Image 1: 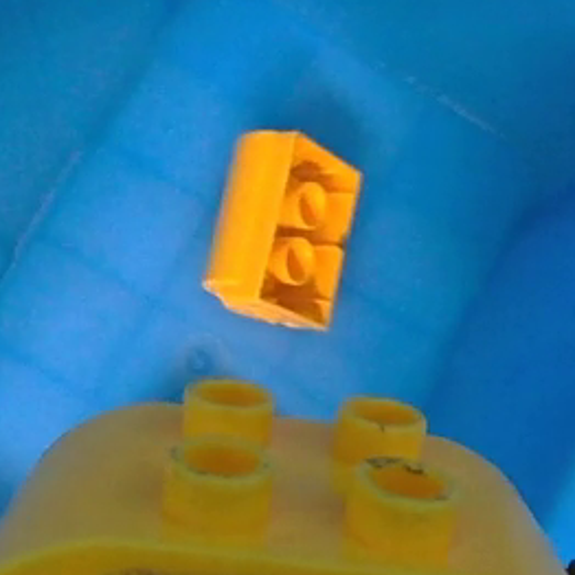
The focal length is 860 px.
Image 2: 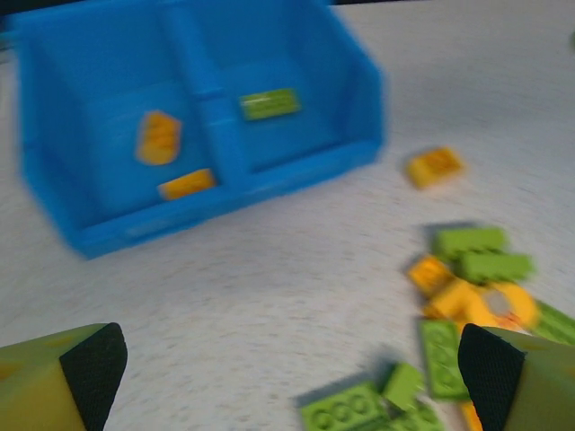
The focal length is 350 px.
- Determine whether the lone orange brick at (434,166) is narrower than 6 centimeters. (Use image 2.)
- yes
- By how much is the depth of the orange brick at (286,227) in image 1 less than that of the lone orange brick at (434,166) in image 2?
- 14.3 centimeters
